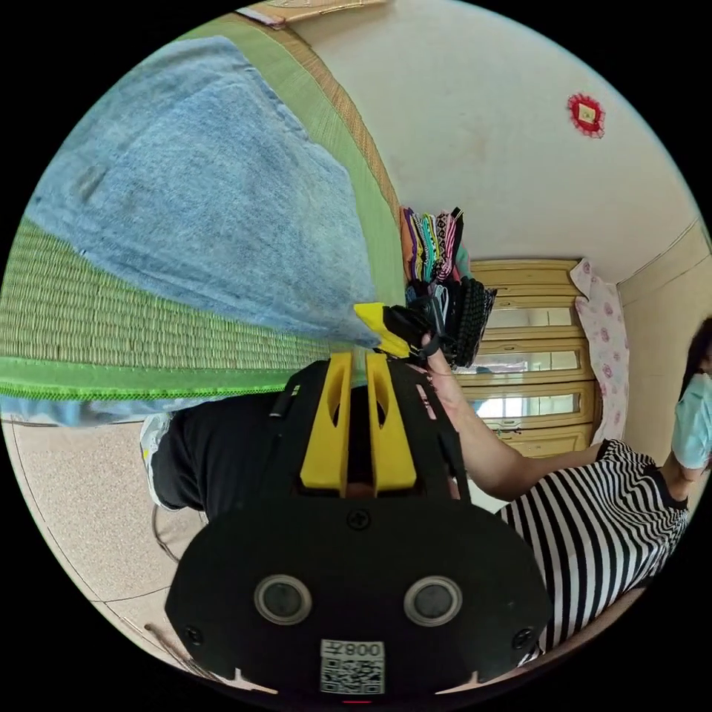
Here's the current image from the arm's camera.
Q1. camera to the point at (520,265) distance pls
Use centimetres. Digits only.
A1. 149.9

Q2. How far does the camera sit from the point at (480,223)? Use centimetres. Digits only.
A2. 113.1

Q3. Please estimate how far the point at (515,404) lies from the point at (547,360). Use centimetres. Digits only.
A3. 50.7

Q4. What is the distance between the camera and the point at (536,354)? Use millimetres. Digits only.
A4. 1467

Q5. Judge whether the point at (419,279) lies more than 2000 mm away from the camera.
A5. no

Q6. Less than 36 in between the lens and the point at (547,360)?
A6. no

